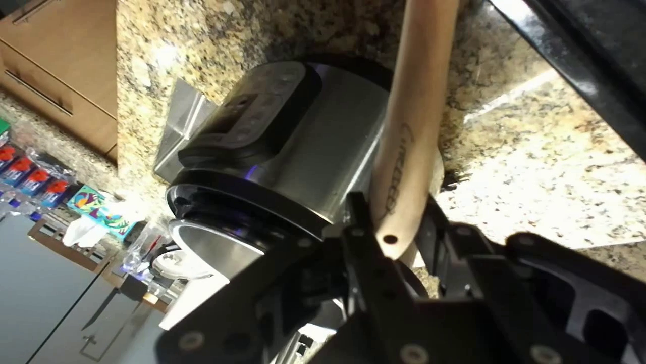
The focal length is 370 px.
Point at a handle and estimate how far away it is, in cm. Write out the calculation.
Location: (405, 160)
Edge pixels: (385, 121), (438, 131)
Apparent span = sqrt((438 - 385)**2 + (131 - 121)**2) = 54 px
Actual span ~ 2.1 cm
Depth = focal length * actual span / apparent span = 370 * 2.1 / 54 = 14.4 cm
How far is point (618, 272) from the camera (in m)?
0.105
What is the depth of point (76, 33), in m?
1.193
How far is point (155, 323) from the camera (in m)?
4.474
